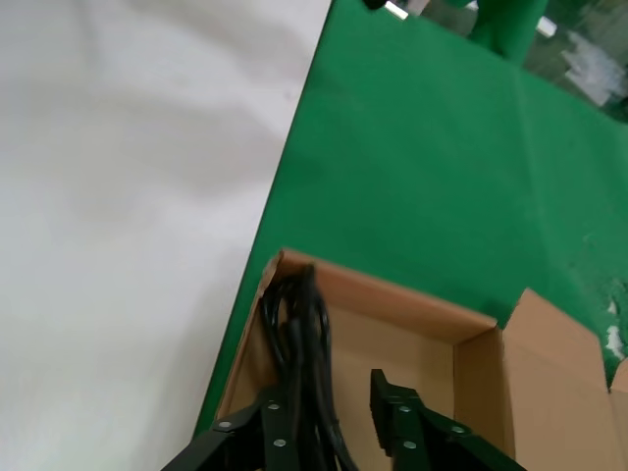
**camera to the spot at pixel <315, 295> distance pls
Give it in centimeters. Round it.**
Roughly 25 centimeters.

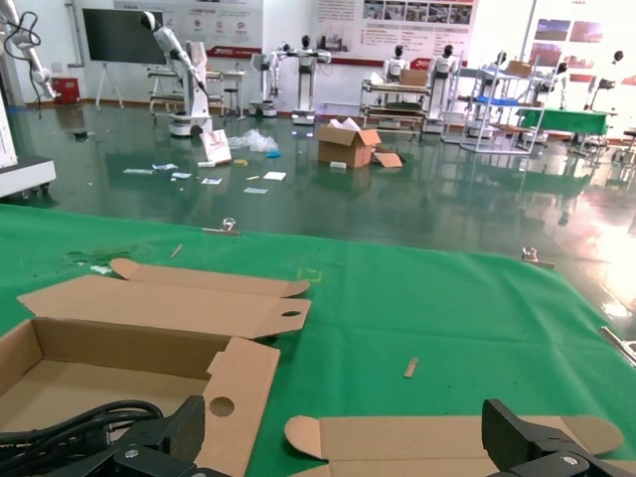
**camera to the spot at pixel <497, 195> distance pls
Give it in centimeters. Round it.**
Roughly 356 centimeters.

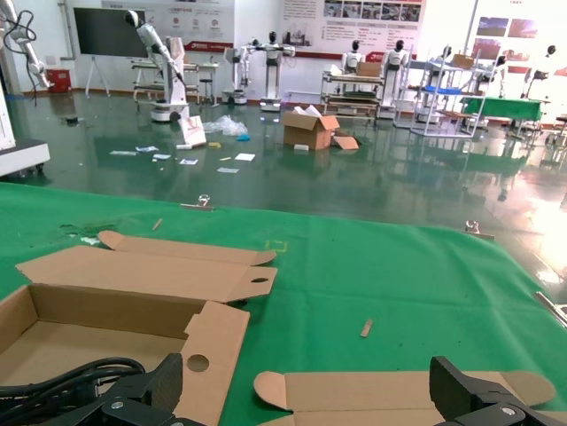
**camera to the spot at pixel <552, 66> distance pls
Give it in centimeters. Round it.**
Roughly 485 centimeters.

